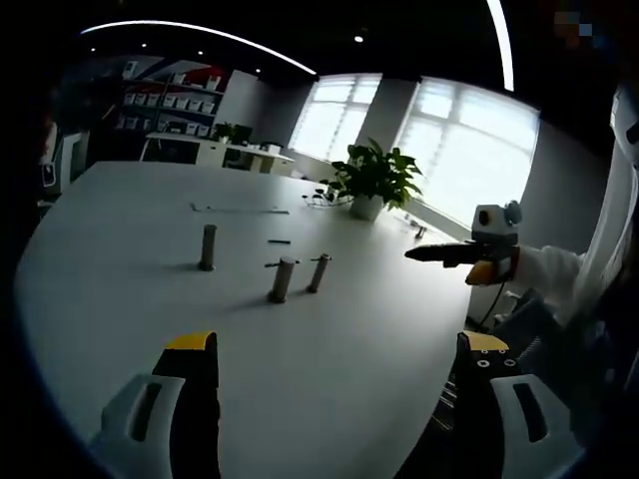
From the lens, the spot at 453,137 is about 2.07m away.
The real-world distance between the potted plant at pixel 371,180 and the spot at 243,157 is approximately 4.16m.
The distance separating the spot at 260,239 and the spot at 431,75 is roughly 3.24m.
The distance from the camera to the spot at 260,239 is 0.41m.
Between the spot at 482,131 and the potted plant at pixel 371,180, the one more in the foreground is the potted plant at pixel 371,180.
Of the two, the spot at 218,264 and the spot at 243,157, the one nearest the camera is the spot at 218,264.
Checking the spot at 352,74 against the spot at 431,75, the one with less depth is the spot at 431,75.
